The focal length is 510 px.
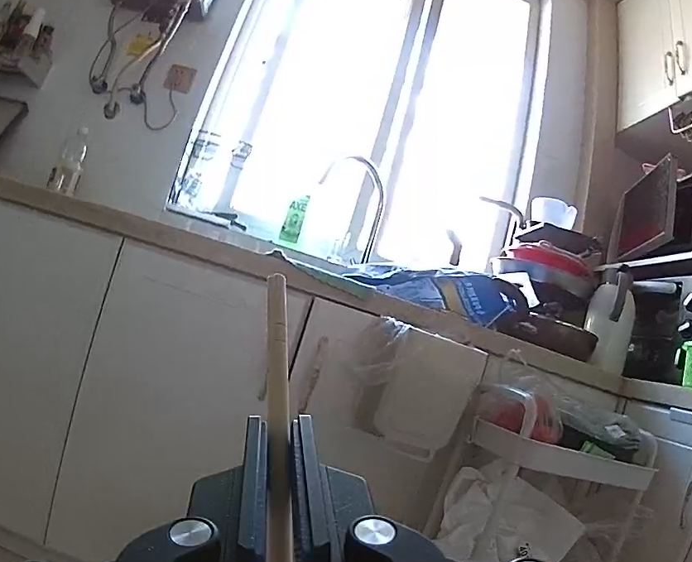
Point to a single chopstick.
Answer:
(277, 396)

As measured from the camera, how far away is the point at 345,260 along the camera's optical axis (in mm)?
1553

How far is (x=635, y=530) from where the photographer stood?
31.47 inches

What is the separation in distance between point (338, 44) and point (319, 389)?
130.2 cm

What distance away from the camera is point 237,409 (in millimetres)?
896

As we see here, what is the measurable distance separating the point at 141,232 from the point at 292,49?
1.074 m

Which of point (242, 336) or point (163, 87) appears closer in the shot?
point (242, 336)

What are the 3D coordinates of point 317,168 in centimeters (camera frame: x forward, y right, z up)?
(161.9, -8.7, 36.3)

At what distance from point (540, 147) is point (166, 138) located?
124.1 cm

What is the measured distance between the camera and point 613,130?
64.68 inches

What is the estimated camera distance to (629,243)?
4.740 feet

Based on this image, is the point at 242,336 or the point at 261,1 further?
the point at 261,1

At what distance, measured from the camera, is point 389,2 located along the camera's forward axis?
68.95 inches

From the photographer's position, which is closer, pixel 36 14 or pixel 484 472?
pixel 484 472

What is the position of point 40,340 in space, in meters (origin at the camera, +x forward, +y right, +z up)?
(0.842, -0.578, -0.111)

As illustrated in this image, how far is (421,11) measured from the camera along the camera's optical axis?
1.754 m

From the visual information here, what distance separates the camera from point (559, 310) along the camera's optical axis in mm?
1199

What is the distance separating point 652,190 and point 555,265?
0.435 m
